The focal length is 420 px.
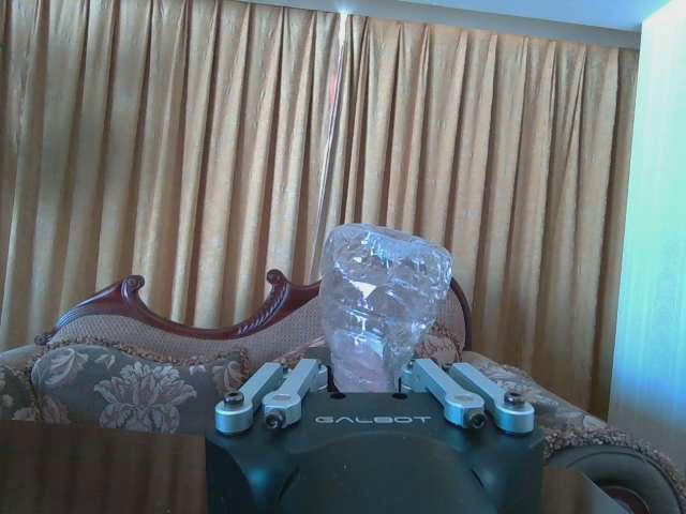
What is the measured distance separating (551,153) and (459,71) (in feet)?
2.229

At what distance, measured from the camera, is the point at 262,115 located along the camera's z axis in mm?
2207

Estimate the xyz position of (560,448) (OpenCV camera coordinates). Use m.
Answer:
(0.448, 0.382, 0.841)

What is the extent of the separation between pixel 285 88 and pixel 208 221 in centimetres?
81.1

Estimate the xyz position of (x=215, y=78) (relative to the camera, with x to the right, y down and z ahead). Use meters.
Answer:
(-0.646, -0.957, 2.198)

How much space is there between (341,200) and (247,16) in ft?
3.595

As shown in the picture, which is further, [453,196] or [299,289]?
[453,196]

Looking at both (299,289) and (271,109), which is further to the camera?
(271,109)

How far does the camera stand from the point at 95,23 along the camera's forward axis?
2.165 metres

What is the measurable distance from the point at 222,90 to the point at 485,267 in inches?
66.62

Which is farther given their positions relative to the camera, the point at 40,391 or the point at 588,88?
the point at 588,88

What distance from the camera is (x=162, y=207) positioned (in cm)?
218.7

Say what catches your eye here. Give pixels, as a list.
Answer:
- crumpled bottle (383, 306)

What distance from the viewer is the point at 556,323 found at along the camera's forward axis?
2.294 metres

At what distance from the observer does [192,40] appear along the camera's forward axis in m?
2.196

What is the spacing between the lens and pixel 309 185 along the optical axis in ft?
7.246

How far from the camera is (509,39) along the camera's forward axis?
7.521ft

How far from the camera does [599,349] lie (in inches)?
88.33
